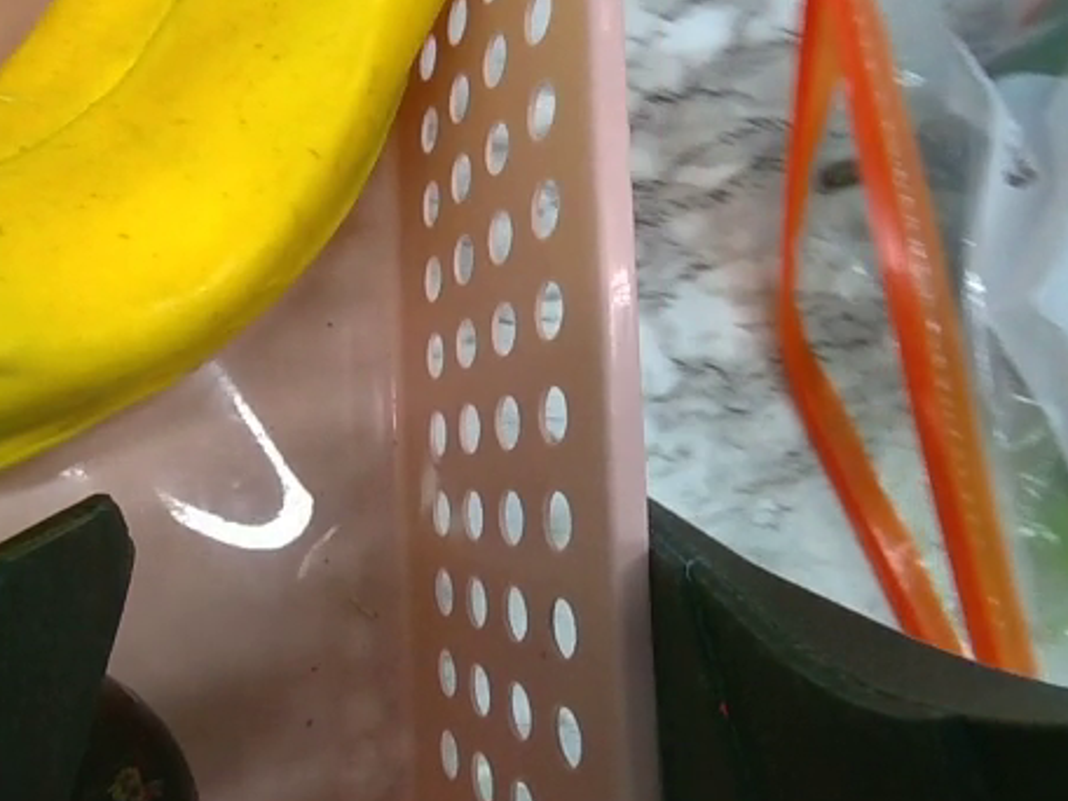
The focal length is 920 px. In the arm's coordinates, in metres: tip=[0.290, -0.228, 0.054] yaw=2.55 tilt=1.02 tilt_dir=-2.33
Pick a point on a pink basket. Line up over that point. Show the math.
Pink basket: at (382, 633)
Where the gripper would land: (314, 513)
Error right in the picture ≈ 0.015 m
Error up in the picture ≈ -0.025 m
Picture right, in the arm's axes = (cos(yaw), sin(yaw)) = (cos(2.55), sin(2.55)) = (-0.830, 0.558)
Picture up, in the arm's axes = (-sin(yaw), cos(yaw)) = (-0.558, -0.830)
Move = error right * picture right + error up * picture up = 0.015 * (-0.830, 0.558) + (-0.025) * (-0.558, -0.830) = (0.002, 0.029) m
New position = tip + move = (0.290, -0.228) + (0.002, 0.029) = (0.292, -0.199) m
Length of the move = sqrt(0.002^2 + 0.029^2) = 0.029 m
Lined up already (within 0.02 m)? 0.029 >= 0.02, so no
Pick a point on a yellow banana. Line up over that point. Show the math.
Yellow banana: at (118, 268)
Where the gripper would land: (314, 513)
Error right in the picture ≈ -0.038 m
Error up in the picture ≈ 0.036 m
Picture right, in the arm's axes = (cos(yaw), sin(yaw)) = (cos(2.55), sin(2.55)) = (-0.830, 0.558)
Picture up, in the arm's axes = (-sin(yaw), cos(yaw)) = (-0.558, -0.830)
Move = error right * picture right + error up * picture up = -0.038 * (-0.830, 0.558) + 0.036 * (-0.558, -0.830) = (0.011, -0.051) m
New position = tip + move = (0.290, -0.228) + (0.011, -0.051) = (0.301, -0.279) m
Length of the move = sqrt(0.011^2 + (-0.051)^2) = 0.052 m
Lined up already (within 0.02 m)? 0.052 >= 0.02, so no
